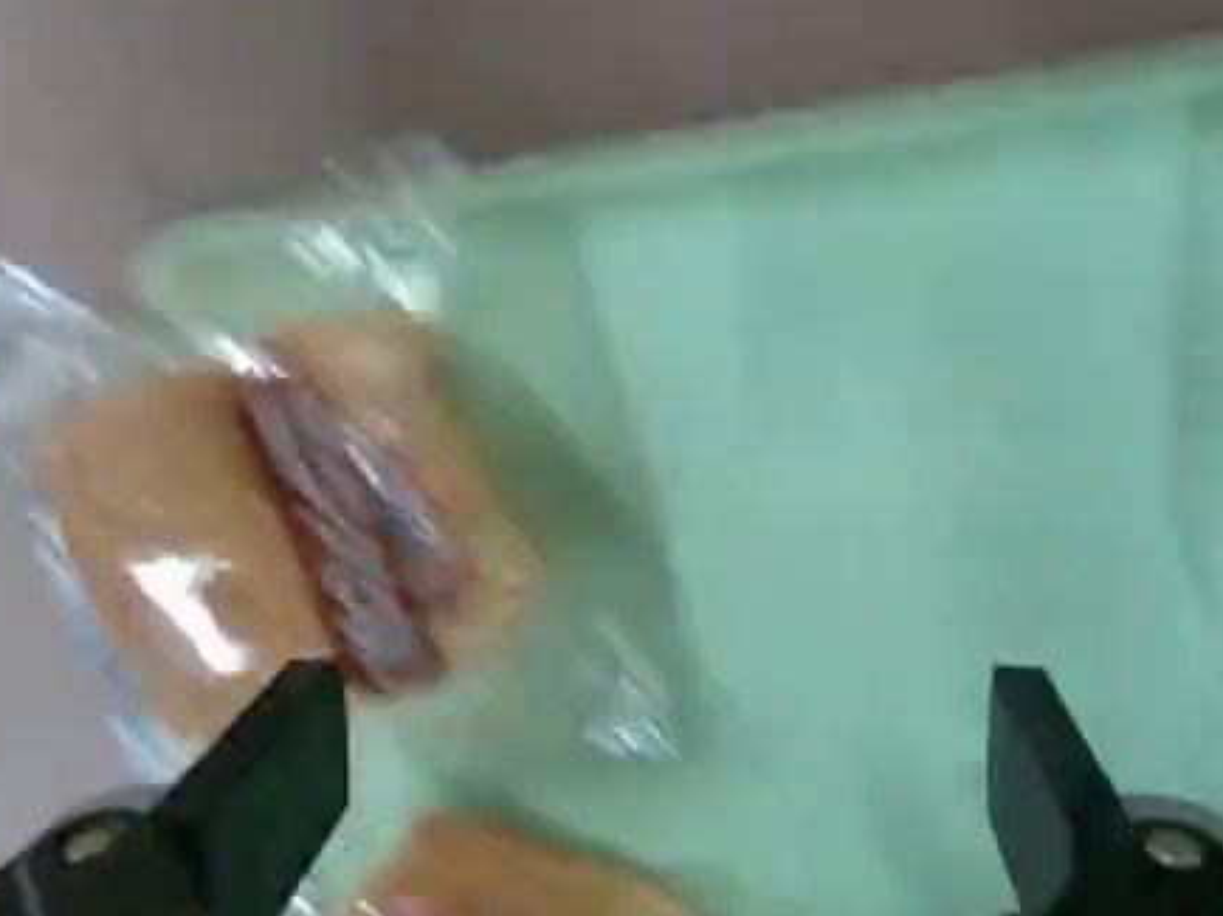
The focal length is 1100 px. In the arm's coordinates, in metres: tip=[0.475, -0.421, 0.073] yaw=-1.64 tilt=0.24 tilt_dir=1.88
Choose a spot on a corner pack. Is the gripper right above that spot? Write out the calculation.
Corner pack: pixel (249, 522)
Going straight down, the gripper lands at: (776, 494)
Error right in the picture ≈ -0.092 m
Error up in the picture ≈ 0.004 m
Picture right, in the arm's axes = (cos(yaw), sin(yaw)) = (cos(-1.64), sin(-1.64)) = (-0.069, -0.998)
Picture up, in the arm's axes = (-sin(yaw), cos(yaw)) = (0.998, -0.069)
Move = error right × picture right + error up × picture up = -0.092 × (-0.069, -0.998) + 0.004 × (0.998, -0.069) = (0.010, 0.092) m
Target = tip + move = (0.475, -0.421) + (0.010, 0.092) = (0.485, -0.329) m
Distance to move = √(0.010² + 0.092²) = 0.093 m
Lined up (within 0.02 m)? 0.093 ≥ 0.02, so no
